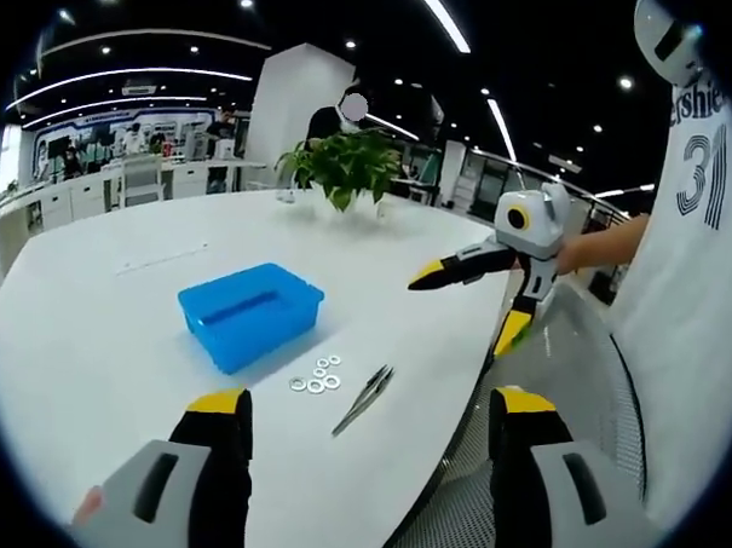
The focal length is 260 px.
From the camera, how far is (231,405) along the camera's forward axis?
0.269ft

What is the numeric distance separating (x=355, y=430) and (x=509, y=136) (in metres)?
5.554

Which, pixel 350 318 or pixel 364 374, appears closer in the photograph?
pixel 364 374

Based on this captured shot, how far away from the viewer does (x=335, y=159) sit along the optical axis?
69.1cm

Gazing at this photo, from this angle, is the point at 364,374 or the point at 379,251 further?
the point at 379,251

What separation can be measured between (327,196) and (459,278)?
0.590 metres

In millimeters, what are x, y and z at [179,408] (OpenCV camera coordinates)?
(-185, 132, 175)

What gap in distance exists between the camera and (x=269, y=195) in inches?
43.33

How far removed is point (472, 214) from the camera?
515.7 cm

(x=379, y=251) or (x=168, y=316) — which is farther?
(x=379, y=251)

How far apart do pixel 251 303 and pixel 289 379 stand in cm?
15.4

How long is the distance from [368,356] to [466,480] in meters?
0.199

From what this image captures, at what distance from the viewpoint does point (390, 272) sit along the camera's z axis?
22.78 inches

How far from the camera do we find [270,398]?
226mm

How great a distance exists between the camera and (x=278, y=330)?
0.285 metres

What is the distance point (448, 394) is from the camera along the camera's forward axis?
0.276 metres

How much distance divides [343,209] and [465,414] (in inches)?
25.90

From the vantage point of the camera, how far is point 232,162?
2384 mm

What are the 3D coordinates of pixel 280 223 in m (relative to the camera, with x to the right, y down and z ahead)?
(-0.264, -0.157, 0.743)

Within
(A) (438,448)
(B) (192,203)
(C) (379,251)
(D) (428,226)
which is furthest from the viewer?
(D) (428,226)

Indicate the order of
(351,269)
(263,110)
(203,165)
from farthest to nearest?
(263,110) → (203,165) → (351,269)

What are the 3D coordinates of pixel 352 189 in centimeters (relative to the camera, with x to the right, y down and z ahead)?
(-4.0, -25.8, 74.3)

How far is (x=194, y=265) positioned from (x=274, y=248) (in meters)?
0.196
